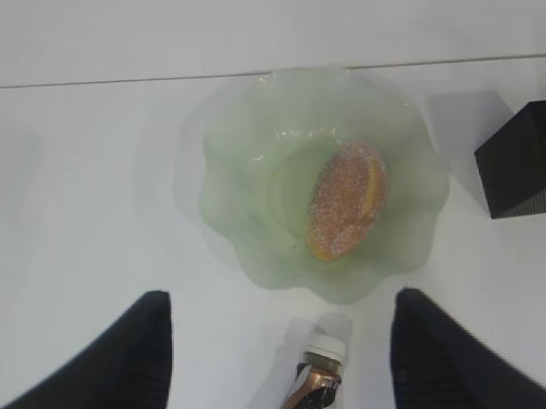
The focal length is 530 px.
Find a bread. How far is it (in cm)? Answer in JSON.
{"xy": [347, 205], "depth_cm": 44.9}
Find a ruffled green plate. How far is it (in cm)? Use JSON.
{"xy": [269, 143], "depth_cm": 51.8}
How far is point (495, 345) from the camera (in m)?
0.481
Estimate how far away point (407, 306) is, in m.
0.108
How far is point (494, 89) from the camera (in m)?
0.566
